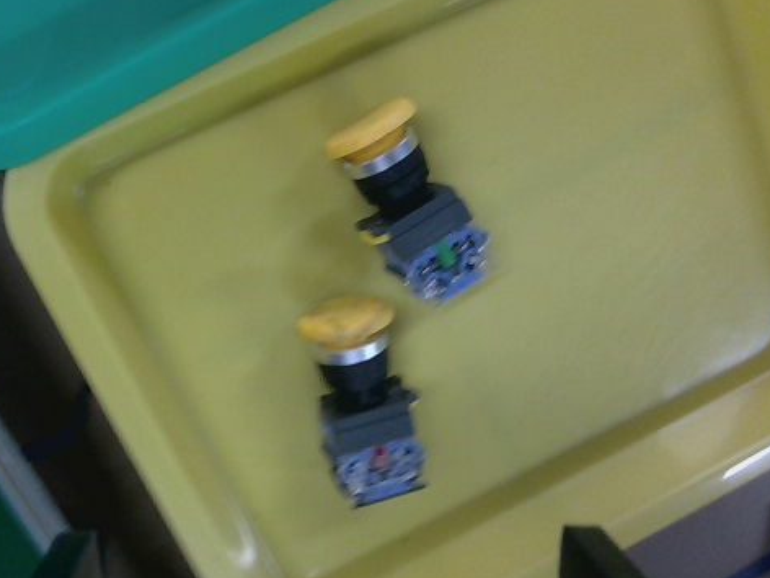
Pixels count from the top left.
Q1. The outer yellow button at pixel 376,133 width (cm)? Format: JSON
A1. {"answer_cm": 1.5}

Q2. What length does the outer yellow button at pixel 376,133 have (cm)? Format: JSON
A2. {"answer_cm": 3.6}

